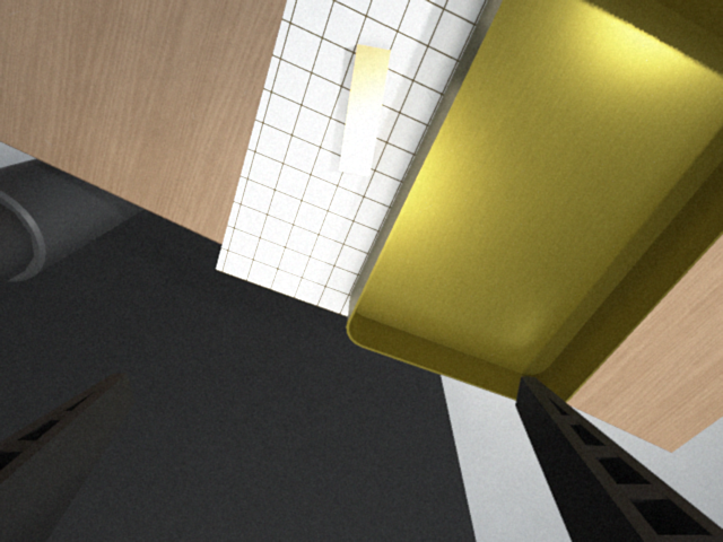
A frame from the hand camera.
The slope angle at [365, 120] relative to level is 0 degrees.
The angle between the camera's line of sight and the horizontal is 62 degrees.
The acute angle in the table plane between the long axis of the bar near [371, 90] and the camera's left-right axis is 80 degrees.
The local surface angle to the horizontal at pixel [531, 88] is 0 degrees.
